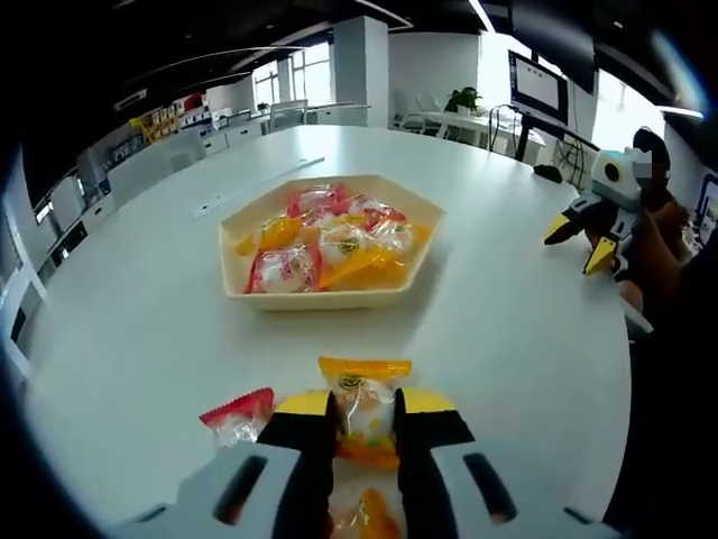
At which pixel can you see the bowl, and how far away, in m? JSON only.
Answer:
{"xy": [333, 295], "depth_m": 0.141}

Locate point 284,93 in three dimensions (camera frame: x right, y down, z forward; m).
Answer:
(-1.890, -4.224, 4.108)

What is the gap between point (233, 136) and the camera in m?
1.711

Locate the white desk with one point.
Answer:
(146,326)

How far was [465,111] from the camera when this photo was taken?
204.3 centimetres

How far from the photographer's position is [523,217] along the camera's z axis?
0.281m

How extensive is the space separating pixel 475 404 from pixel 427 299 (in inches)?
3.44

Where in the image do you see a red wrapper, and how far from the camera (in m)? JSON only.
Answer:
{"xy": [239, 411], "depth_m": 0.098}

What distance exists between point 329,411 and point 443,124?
2316 mm

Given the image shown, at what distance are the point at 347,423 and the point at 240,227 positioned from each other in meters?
0.216

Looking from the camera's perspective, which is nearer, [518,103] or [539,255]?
[539,255]

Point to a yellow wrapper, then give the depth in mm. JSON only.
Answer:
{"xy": [362, 393], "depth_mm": 99}

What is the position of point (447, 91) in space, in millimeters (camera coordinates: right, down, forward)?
(1478, -3303, 3142)

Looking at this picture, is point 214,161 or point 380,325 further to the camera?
point 214,161

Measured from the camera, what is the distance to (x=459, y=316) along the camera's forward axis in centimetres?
16.5

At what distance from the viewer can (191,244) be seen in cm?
24.6

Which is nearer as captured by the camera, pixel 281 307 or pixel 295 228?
pixel 281 307

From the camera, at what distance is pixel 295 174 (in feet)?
1.304

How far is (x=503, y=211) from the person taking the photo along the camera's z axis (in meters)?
0.288

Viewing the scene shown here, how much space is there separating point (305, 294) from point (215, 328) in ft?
0.291

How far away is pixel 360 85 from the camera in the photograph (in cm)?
297.5
